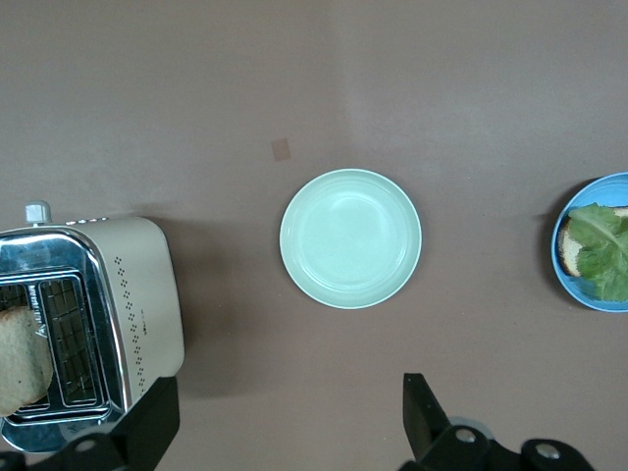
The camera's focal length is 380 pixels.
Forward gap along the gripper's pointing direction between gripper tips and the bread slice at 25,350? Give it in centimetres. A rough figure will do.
About 23 centimetres, forward only.

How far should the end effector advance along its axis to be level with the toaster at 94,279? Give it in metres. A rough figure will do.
That'd be 0.22 metres.

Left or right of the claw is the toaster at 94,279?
My answer: left.

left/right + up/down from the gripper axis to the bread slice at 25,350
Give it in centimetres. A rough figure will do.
The gripper should go 30 centimetres left and 8 centimetres down.

